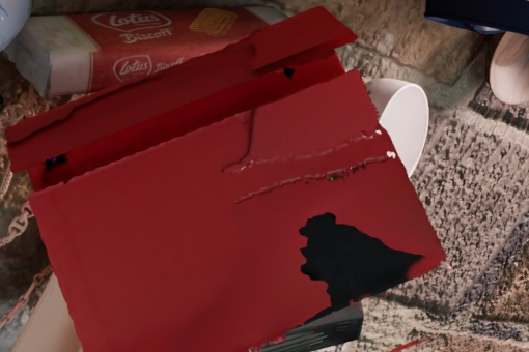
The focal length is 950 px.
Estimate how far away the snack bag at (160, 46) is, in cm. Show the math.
Edge pixels: (19, 32), (286, 18)
Physical span ≈ 19.7 cm
Span in the image = √((286 − 19)² + (32 − 18)²) = 267 px
Distance = focal length × physical span / span in the image = 950 × 19.7 / 267 = 70.1 cm
